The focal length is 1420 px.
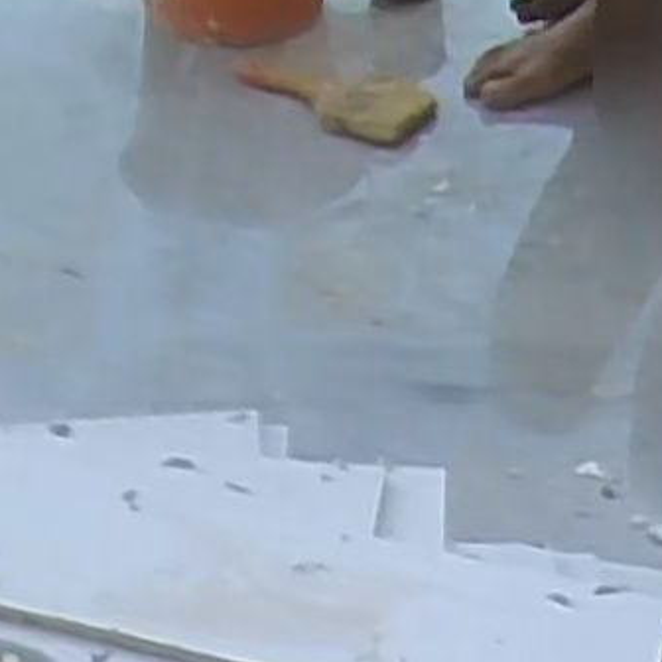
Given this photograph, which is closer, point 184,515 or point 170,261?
point 184,515

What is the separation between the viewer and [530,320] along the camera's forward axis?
1056 millimetres

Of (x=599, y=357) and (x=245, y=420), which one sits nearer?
(x=245, y=420)

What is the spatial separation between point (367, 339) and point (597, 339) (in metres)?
0.170

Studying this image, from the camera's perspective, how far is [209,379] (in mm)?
1009

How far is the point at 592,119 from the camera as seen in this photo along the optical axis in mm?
1350

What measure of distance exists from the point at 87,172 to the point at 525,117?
0.402m

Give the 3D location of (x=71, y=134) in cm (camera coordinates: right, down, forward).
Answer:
(-22.7, -17.3, 125.2)

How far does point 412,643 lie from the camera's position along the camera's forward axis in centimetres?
69.5

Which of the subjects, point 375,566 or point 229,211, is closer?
point 375,566

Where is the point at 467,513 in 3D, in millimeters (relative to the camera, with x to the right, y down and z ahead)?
(84, 112, 874)

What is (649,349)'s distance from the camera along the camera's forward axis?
1030 mm

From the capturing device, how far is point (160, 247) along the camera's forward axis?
1.146 meters

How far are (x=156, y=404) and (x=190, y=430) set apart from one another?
11.5 cm

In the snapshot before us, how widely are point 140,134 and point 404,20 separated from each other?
1.219 ft

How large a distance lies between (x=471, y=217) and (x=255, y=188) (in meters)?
0.213

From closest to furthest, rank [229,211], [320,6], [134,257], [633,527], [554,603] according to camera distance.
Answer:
[554,603]
[633,527]
[134,257]
[229,211]
[320,6]

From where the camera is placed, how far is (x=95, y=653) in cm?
69.8

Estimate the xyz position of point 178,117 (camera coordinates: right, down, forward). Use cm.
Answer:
(-14.3, -20.1, 133.3)

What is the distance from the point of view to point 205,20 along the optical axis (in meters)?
1.430

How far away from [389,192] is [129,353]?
303 mm

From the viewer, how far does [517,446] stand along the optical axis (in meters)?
0.934

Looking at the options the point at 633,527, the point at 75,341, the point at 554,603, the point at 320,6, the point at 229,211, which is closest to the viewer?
the point at 554,603
